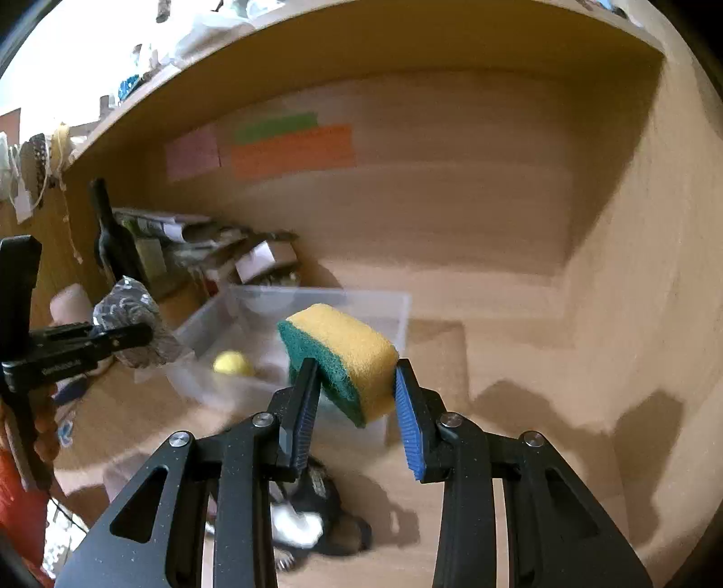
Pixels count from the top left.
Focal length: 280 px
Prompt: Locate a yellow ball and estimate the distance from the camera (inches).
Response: x=233, y=363, 11.4 inches

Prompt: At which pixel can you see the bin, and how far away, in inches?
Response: x=389, y=308, 12.7 inches

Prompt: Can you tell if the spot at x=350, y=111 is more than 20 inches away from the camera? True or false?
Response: False

